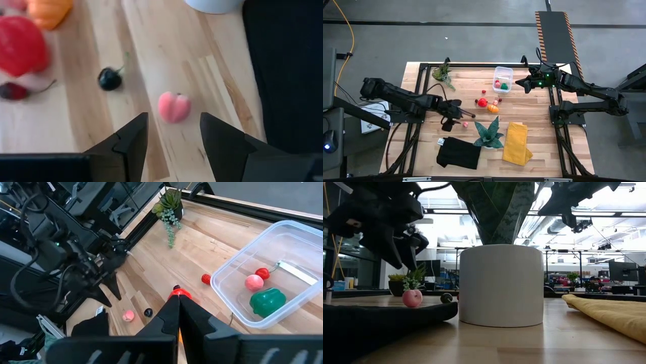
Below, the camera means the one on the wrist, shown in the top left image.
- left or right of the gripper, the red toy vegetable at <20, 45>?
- Left.
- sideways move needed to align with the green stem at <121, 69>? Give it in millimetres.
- Left 58mm.
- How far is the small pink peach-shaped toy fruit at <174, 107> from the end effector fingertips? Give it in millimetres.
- 45mm.
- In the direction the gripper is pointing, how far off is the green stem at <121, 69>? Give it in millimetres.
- 90mm.
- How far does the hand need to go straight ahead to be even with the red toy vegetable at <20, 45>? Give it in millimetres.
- 63mm.
